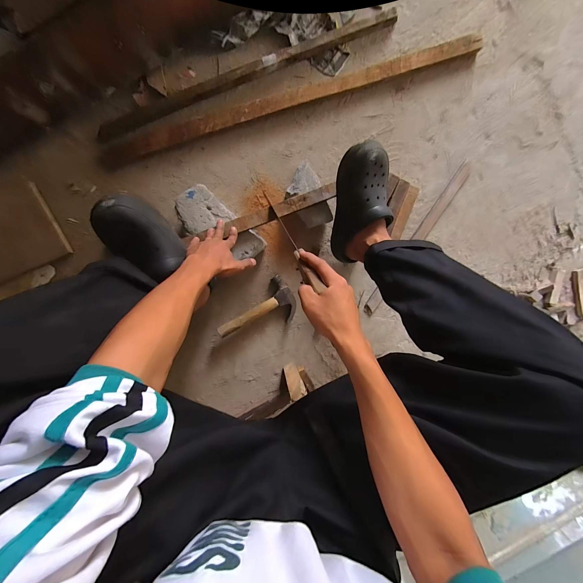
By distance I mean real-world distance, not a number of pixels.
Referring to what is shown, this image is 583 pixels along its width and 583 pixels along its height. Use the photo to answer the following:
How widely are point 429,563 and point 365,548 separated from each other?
0.104 meters

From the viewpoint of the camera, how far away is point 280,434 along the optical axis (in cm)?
39.0

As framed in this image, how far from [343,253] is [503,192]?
1.740 feet

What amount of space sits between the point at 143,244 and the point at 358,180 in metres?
0.439

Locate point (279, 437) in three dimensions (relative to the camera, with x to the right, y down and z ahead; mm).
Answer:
(-18, 221, 387)

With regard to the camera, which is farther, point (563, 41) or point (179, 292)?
point (563, 41)

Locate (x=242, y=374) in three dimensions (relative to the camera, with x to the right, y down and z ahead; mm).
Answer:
(-135, 228, 702)

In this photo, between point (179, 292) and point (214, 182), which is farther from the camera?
point (214, 182)

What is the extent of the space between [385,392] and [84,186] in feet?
2.570

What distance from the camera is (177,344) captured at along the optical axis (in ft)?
0.949

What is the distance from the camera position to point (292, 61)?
630 millimetres

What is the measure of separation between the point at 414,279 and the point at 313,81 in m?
0.569

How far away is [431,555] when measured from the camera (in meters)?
0.246

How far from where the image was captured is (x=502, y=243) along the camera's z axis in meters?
0.748

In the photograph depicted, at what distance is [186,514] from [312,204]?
56.8 centimetres

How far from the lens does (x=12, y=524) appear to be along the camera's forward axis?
5.43 inches

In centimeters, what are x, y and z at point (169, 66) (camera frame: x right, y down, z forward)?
(-28.9, -53.1, 60.4)

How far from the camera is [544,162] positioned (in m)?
0.740

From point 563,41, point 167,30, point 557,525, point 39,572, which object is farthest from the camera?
point 563,41

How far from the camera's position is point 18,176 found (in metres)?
0.580

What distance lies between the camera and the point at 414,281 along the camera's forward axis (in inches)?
17.13

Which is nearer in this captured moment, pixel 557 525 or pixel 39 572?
pixel 39 572

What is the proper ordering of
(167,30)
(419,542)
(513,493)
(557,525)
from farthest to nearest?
1. (557,525)
2. (167,30)
3. (513,493)
4. (419,542)
